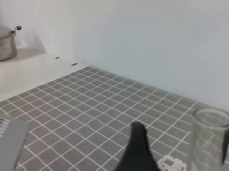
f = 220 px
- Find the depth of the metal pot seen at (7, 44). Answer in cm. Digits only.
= 116.4
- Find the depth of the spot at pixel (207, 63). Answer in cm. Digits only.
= 64.9
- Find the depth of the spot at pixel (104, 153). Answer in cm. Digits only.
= 51.5
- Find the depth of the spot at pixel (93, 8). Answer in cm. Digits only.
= 87.5
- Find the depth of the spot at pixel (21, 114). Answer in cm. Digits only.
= 67.6
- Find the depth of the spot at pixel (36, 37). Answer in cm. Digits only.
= 127.2
